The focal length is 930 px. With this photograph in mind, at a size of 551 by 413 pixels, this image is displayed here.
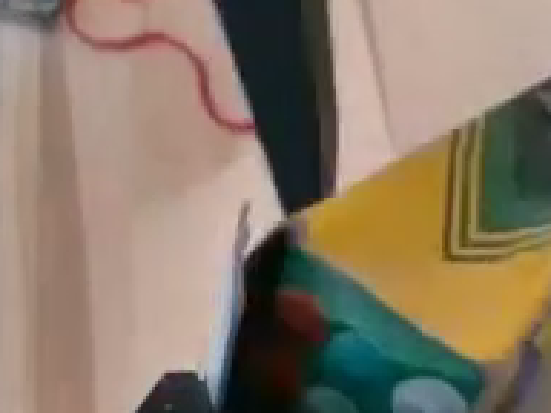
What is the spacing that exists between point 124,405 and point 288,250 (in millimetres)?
185

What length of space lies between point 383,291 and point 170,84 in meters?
0.225

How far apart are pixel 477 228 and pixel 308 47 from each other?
31 mm

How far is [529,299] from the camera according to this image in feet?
0.361

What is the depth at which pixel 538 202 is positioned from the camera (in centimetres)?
13.0

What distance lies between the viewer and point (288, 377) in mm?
104

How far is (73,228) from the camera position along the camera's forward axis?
12.57 inches

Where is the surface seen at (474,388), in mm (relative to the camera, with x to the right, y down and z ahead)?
(20, 19, 99)

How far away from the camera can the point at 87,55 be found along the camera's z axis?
35.4cm

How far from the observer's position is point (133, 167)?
311 mm

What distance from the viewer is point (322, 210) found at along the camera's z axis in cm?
10.8

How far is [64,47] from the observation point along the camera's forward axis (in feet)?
1.203

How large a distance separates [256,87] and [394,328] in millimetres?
35

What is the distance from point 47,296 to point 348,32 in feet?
0.438

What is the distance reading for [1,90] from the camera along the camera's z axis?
0.386 metres

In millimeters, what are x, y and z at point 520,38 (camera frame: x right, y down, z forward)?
(57, -40, 238)

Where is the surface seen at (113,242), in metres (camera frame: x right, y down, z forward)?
(-0.054, 0.012, 0.303)
